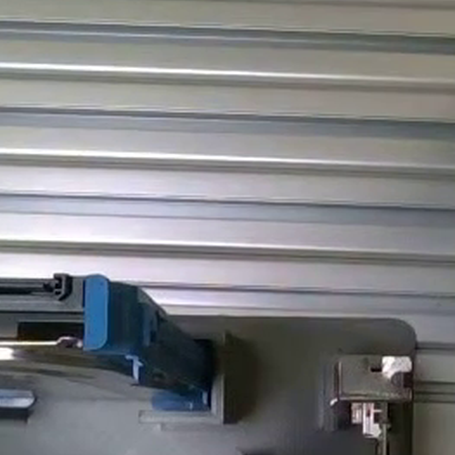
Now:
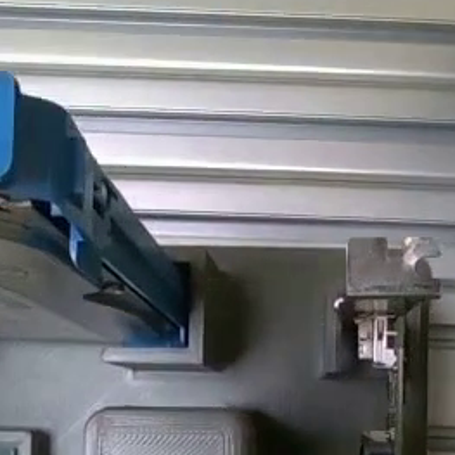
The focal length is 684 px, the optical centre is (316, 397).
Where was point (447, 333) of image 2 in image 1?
[429, 388]
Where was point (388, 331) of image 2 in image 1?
[375, 409]
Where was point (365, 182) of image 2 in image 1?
[359, 259]
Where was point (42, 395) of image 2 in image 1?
[84, 443]
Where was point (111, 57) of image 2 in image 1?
[140, 151]
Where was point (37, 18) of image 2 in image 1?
[77, 117]
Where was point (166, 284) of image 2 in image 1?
[194, 364]
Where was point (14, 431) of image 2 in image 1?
out of view
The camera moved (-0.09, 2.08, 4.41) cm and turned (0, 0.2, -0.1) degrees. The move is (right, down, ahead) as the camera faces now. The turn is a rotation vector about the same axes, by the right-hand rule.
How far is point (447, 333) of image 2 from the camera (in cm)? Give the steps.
Same point in image 1: (429, 388)
Lens distortion: small
Without the rotation = (429, 388) rotated by (0, -0.2, 0.1) degrees = (427, 388)
Shift in y = 388 − 333 = 55 px
Pixels from centre = 388 − 397 = -9 px
Depth = (focal length × move down − pixels from centre × move ahead) ÷ shift = (684 × 2.08 − (-9) × 4.41) ÷ 55 = (1422.72 − (-39.69)) ÷ 55 = 1462.41 ÷ 55 = 26.6 cm
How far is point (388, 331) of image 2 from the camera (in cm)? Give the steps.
Same point in image 1: (375, 409)
Lens distortion: small
Without the rotation = (375, 409) rotated by (0, -0.2, 0.1) degrees = (373, 409)
Shift in y = 409 − 331 = 78 px
Pixels from centre = 409 − 397 = 12 px
Depth = (focal length × move down − pixels from centre × move ahead) ÷ shift = (684 × 2.08 − 12 × 4.41) ÷ 78 = (1422.72 − 52.92) ÷ 78 = 1369.8 ÷ 78 = 17.6 cm
